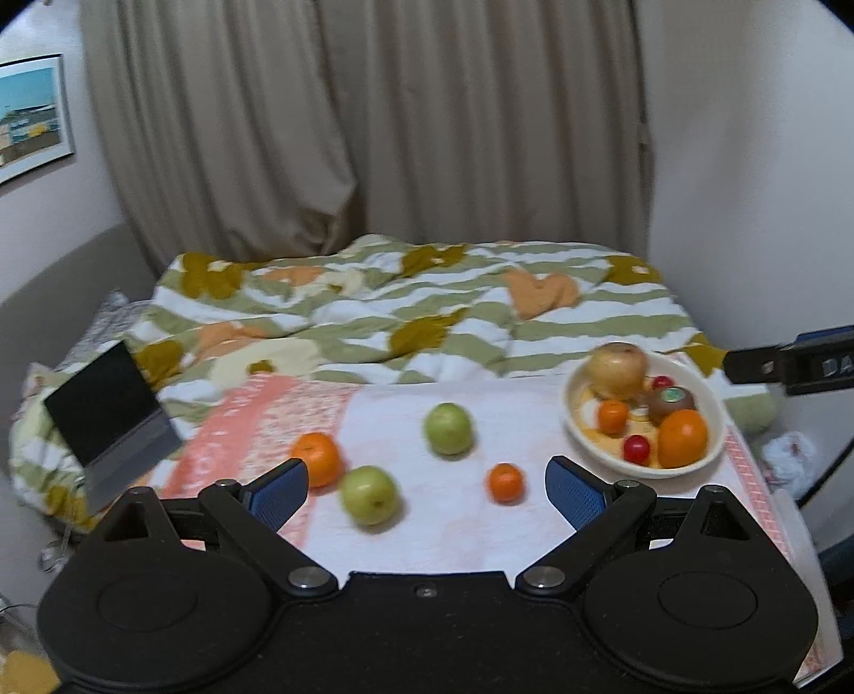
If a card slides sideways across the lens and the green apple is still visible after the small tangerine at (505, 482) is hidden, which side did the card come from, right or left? right
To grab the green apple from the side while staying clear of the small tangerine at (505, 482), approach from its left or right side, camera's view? left
